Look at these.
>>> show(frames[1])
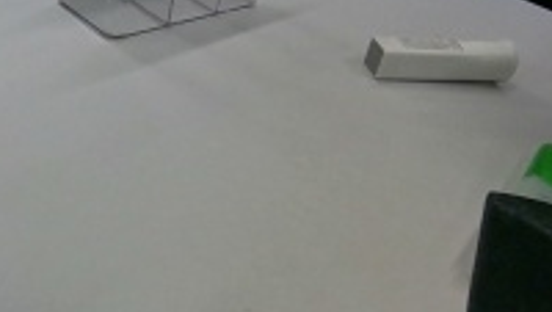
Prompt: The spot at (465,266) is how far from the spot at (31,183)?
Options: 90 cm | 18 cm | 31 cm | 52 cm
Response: 18 cm

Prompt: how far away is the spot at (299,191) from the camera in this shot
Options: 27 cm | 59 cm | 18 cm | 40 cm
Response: 27 cm

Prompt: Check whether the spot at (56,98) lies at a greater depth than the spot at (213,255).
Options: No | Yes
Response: Yes

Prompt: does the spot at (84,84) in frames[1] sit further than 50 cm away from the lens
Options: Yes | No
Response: No

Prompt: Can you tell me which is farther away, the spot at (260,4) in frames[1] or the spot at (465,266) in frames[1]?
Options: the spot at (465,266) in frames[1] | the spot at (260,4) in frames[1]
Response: the spot at (260,4) in frames[1]

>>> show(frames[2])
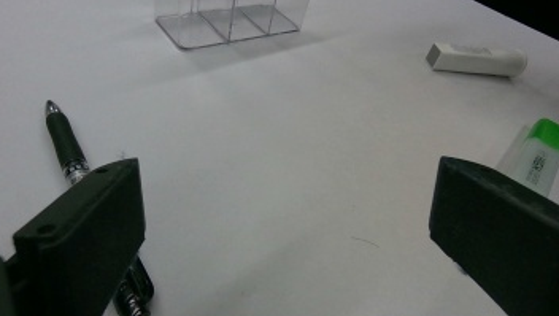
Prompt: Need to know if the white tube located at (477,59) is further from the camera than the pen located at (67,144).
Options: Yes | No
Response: Yes

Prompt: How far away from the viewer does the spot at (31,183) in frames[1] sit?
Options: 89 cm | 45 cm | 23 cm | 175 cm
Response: 23 cm

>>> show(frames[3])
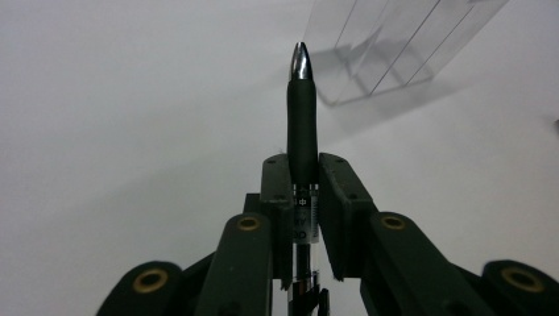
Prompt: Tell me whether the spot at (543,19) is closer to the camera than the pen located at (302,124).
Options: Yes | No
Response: No

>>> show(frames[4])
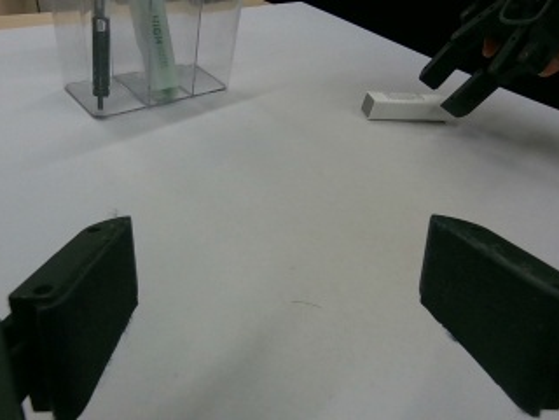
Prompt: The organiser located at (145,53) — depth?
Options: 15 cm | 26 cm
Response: 26 cm

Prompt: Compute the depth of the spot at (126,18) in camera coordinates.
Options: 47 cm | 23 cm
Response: 23 cm

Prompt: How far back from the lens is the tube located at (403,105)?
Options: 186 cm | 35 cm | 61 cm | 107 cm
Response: 35 cm

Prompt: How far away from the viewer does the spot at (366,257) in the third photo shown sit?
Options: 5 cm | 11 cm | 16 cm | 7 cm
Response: 7 cm

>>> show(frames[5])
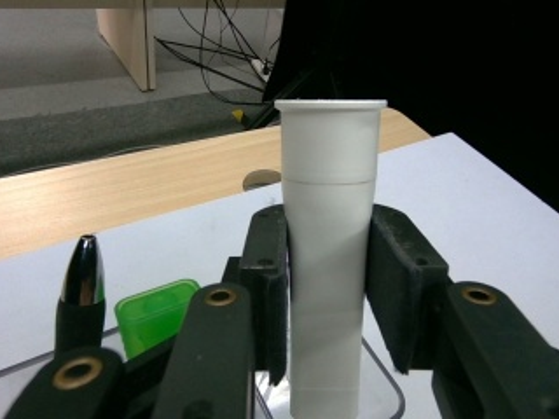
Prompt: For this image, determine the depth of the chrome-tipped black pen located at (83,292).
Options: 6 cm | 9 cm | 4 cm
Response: 9 cm

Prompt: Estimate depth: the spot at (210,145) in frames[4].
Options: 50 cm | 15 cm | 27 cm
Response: 27 cm

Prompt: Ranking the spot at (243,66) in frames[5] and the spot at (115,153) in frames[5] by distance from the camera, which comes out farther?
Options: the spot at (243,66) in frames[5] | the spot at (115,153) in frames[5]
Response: the spot at (243,66) in frames[5]

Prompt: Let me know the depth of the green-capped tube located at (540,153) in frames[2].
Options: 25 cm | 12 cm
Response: 25 cm

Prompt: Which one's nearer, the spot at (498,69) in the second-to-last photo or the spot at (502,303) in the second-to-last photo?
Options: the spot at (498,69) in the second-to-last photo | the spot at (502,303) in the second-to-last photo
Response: the spot at (502,303) in the second-to-last photo

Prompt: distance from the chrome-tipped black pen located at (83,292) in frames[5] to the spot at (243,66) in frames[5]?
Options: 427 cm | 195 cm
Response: 195 cm

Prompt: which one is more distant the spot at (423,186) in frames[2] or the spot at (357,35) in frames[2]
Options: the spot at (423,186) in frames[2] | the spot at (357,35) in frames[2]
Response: the spot at (357,35) in frames[2]

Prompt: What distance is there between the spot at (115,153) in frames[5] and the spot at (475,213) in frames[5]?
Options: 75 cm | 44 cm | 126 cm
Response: 126 cm

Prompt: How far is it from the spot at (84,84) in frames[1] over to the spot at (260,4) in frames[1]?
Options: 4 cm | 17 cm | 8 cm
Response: 17 cm

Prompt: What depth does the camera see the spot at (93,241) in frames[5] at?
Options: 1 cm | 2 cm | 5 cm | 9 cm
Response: 9 cm

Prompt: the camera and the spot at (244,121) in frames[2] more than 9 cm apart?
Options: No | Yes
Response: Yes

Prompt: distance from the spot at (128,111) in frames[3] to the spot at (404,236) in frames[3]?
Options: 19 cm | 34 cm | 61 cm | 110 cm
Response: 19 cm

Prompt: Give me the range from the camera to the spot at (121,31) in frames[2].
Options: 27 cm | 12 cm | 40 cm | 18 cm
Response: 27 cm

